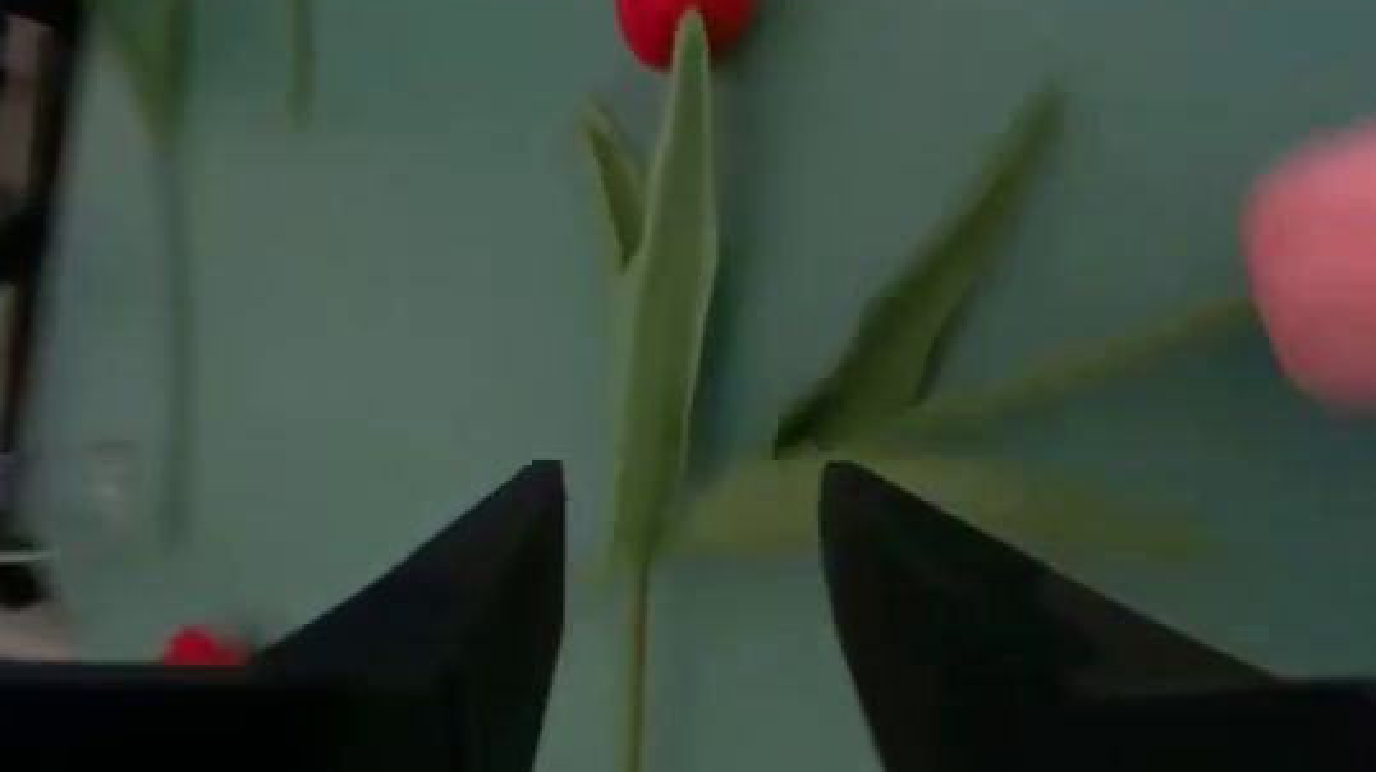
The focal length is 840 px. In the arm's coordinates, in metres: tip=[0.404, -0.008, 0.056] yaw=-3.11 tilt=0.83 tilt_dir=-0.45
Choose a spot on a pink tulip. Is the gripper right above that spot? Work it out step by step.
Pink tulip: at (1349, 259)
Going straight down, the gripper lands at: (917, 449)
Gap right in the picture ≈ 0.062 m
Gap up in the picture ≈ 0.030 m
Picture right, in the arm's axes = (cos(yaw), sin(yaw)) = (cos(-3.11), sin(-3.11)) = (-1.000, -0.032)
Picture up, in the arm's axes = (-sin(yaw), cos(yaw)) = (0.032, -1.000)
Move = gap right × picture right + gap up × picture up = 0.062 × (-1.000, -0.032) + 0.030 × (0.032, -1.000) = (-0.061, -0.032) m
Goal = tip + move = (0.404, -0.008) + (-0.061, -0.032) = (0.343, -0.040) m
Length of the move = √((-0.061)² + (-0.032)²) = 0.069 m
Lined up (within 0.02 m)? 0.069 ≥ 0.02, so no
